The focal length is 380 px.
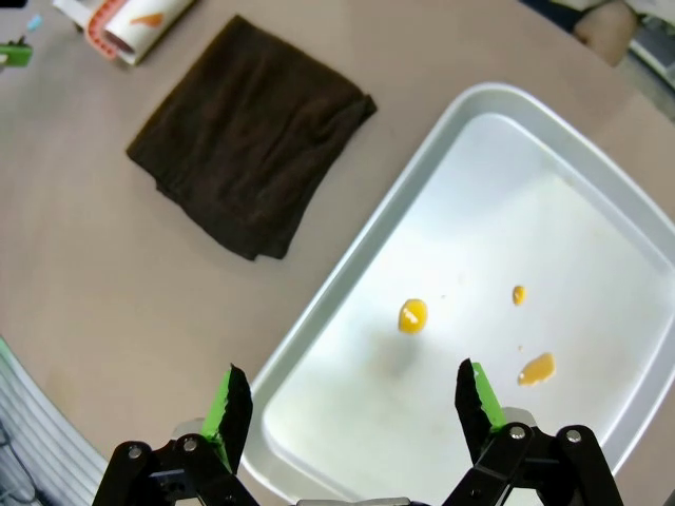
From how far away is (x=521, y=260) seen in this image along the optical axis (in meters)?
0.272

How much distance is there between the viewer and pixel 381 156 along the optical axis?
0.944ft

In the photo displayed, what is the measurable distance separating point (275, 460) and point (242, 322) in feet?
0.362

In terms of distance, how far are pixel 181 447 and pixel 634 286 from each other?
1.134 feet

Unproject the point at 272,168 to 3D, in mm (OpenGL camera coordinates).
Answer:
(-48, 69, -278)

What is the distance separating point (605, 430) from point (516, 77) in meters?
0.319

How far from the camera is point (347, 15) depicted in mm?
300

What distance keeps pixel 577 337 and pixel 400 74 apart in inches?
10.25

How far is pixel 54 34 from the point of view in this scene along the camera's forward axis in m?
0.332

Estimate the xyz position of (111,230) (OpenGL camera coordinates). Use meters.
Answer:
(-0.200, 0.027, -0.300)

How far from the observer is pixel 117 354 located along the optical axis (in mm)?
292

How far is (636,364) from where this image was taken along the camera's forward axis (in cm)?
25.5

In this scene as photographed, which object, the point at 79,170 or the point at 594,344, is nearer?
the point at 594,344

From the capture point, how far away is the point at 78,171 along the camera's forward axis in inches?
12.16

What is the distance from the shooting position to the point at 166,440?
28.2 centimetres

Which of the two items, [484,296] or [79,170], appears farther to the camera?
[79,170]

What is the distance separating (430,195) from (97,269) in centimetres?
29.1

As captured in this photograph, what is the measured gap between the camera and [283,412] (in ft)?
0.893

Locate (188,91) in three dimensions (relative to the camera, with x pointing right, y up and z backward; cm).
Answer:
(-12.7, 14.4, -29.0)

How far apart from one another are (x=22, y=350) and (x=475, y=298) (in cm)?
44.2
